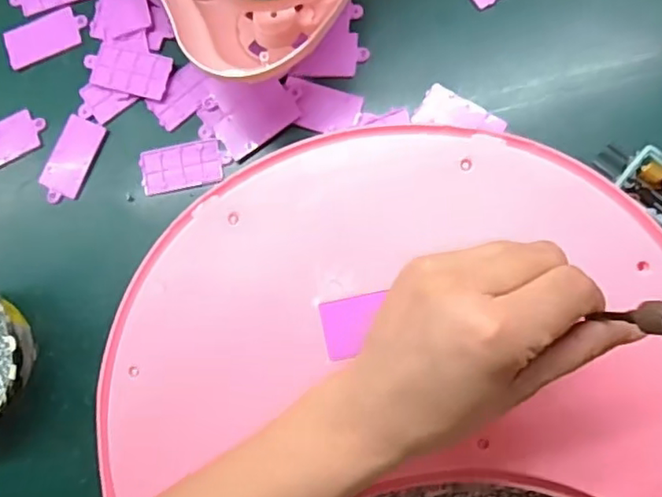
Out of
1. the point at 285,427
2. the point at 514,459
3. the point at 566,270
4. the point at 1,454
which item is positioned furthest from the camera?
the point at 1,454

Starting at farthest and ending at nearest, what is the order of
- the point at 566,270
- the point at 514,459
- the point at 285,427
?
the point at 514,459 → the point at 285,427 → the point at 566,270

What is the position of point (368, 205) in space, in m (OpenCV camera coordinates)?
(0.022, -0.025, 0.350)

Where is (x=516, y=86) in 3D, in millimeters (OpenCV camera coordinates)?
(130, -113, 429)

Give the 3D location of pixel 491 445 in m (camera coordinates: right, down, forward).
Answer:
(0.088, 0.109, 0.327)

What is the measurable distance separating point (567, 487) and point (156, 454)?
0.232m

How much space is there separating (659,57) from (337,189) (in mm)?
252

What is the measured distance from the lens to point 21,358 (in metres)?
0.408

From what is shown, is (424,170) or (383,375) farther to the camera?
(424,170)

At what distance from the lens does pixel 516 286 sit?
241 mm

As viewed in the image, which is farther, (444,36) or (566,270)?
(444,36)

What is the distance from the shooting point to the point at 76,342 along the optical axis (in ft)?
1.400

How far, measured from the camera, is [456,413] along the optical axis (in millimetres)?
246

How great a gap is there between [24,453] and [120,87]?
282 millimetres

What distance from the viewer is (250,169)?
14.28 inches

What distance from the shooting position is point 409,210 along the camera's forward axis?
349 millimetres

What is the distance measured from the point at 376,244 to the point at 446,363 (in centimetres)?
12.5

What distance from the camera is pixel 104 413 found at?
1.153 ft

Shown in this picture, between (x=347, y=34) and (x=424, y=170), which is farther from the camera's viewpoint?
(x=347, y=34)

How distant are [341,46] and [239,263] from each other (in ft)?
0.628

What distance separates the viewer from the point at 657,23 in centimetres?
42.9

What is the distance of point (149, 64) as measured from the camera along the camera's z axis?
1.472 ft
